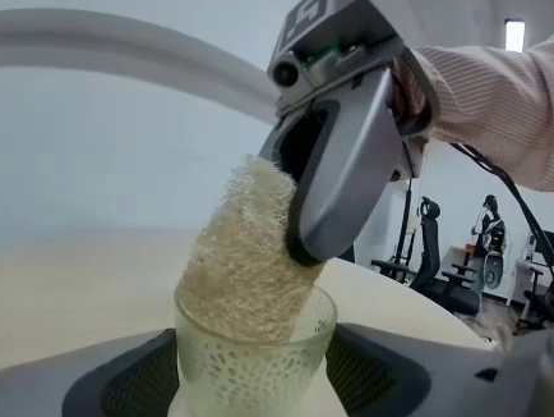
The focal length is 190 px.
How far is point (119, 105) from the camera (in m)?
0.502
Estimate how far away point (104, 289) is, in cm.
22.7
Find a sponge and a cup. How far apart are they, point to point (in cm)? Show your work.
Sponge: pixel (243, 287), depth ≈ 8.5 cm
Cup: pixel (243, 389), depth ≈ 4.8 cm
Gap across the image ≈ 2.2 cm
Depth gap = 8.5 − 4.8 = 3.7 cm
Distance = √(gap across the image² + depth gap²) = √(2.2² + 3.7²) = 4.3 cm
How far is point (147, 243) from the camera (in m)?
0.485
